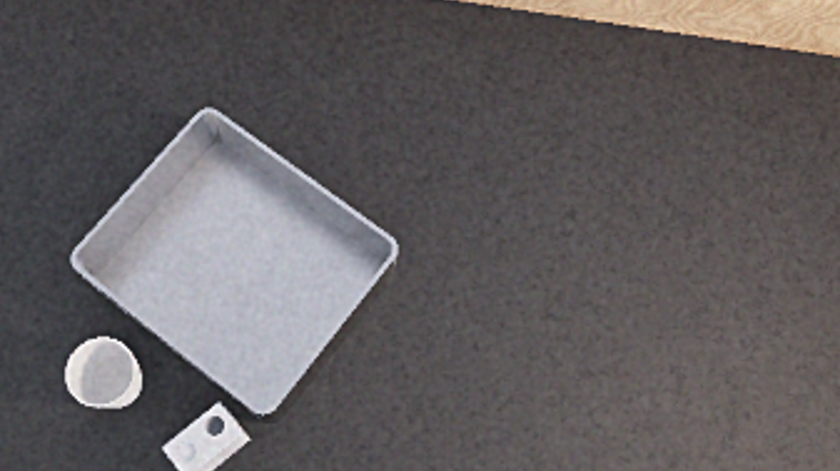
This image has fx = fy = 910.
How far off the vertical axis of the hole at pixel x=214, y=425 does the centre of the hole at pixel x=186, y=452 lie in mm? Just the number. 33
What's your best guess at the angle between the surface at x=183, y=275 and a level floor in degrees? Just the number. 0
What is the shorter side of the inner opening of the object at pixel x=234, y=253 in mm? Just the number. 190
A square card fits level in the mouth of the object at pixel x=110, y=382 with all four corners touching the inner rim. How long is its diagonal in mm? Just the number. 59
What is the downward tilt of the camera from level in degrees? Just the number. 71
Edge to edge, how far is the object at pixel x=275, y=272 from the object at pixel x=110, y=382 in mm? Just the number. 25
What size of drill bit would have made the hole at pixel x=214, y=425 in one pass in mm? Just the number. 17
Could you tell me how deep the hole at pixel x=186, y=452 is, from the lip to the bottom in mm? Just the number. 3
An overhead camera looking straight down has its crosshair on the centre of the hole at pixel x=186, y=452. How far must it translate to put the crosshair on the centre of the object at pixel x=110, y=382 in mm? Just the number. 105
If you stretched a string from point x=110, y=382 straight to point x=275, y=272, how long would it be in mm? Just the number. 187
